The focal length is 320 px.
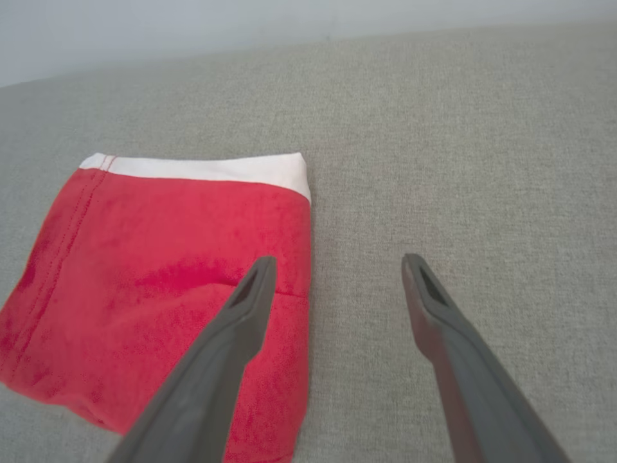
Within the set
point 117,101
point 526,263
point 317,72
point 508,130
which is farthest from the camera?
point 117,101

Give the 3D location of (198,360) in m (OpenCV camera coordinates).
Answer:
(-0.024, 0.028, 0.070)

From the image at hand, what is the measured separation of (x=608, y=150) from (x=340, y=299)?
0.654 ft

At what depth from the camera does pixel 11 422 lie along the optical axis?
0.230m

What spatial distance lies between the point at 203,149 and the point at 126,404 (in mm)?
196

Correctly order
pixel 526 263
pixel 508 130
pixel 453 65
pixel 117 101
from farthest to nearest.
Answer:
pixel 117 101 > pixel 453 65 > pixel 508 130 > pixel 526 263

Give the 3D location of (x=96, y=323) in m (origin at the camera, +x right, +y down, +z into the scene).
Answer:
(-0.116, 0.051, 0.182)

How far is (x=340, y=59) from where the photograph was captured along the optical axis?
29.8cm

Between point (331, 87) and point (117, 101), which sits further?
point (117, 101)

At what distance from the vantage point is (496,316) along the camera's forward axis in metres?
0.159

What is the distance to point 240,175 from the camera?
0.211m

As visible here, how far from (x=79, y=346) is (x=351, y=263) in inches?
6.23

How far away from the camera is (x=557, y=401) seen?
0.135 meters

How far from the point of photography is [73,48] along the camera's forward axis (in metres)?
0.539

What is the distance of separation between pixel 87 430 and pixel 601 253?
339 mm

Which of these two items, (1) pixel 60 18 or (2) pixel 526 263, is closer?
(2) pixel 526 263

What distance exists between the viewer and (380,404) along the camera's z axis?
0.161m

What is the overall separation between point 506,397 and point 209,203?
18.5cm

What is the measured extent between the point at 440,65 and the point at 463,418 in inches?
11.00

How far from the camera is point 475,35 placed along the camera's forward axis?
268 mm

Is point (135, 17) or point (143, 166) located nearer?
point (143, 166)

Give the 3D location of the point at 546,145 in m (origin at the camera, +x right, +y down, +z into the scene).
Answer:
(0.159, -0.059, 0.194)

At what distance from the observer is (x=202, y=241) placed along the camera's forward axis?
0.628ft
